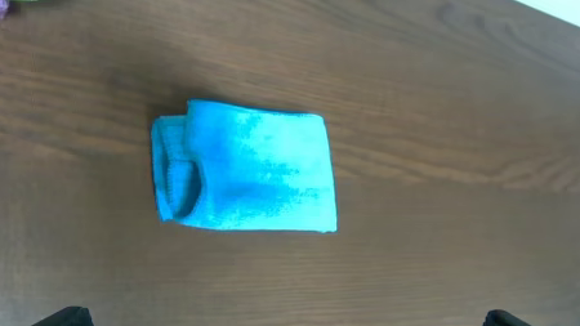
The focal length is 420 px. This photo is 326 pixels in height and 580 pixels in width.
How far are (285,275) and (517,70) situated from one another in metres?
0.545

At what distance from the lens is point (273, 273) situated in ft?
1.201

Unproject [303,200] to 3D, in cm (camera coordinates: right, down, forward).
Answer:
(1.2, 3.2, 36.2)

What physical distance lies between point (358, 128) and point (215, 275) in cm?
23.1

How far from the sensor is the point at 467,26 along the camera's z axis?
65.0 centimetres

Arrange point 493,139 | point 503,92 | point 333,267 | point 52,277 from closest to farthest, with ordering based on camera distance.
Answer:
point 52,277, point 333,267, point 493,139, point 503,92

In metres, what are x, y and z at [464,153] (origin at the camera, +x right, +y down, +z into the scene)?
(0.227, -0.011, 0.550)

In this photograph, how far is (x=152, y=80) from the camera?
0.369 m

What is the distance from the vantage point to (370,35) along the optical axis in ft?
1.742

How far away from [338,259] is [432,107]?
0.258m

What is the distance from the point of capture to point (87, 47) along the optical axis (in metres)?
0.350

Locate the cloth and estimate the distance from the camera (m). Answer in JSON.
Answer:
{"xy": [246, 166], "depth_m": 0.346}

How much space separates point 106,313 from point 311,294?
6.85 inches

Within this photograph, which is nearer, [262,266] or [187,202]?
[187,202]

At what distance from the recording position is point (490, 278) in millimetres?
500

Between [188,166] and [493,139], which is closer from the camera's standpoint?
[188,166]

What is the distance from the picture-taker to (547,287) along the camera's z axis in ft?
1.802

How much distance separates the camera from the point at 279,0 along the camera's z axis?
1.552 feet
